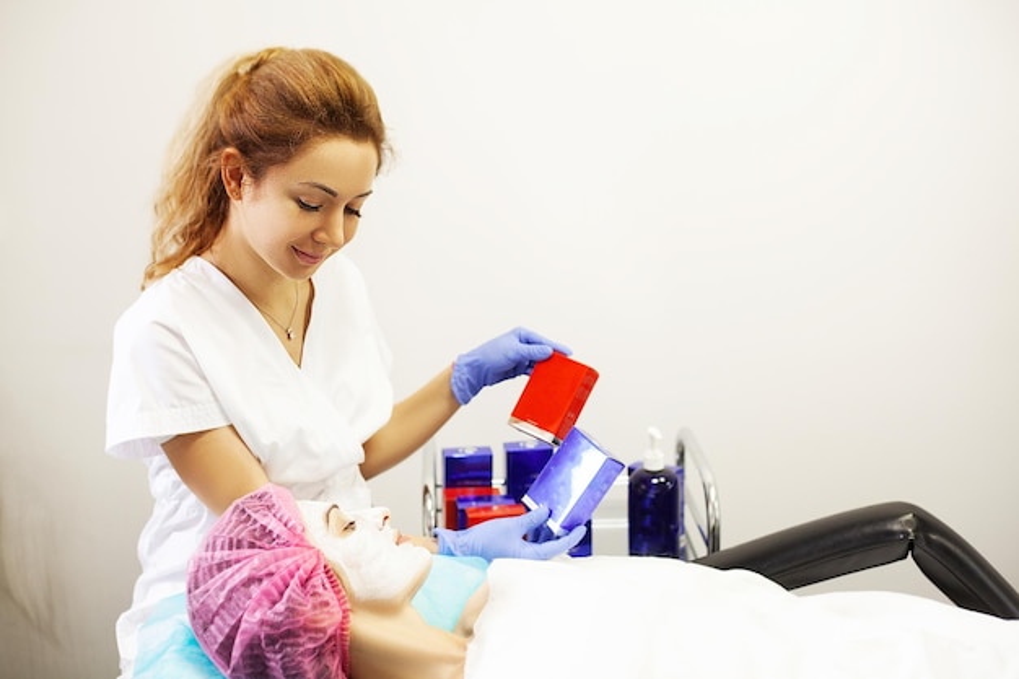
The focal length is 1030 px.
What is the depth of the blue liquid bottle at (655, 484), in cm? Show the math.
Opposite edges: (655, 427), (655, 556)
True size ≈ 20.5 cm
Apparent size = 556 − 427 = 129 px
Distance = focal length × true size / apparent size = 1030 × 20.5 / 129 = 163.7 cm
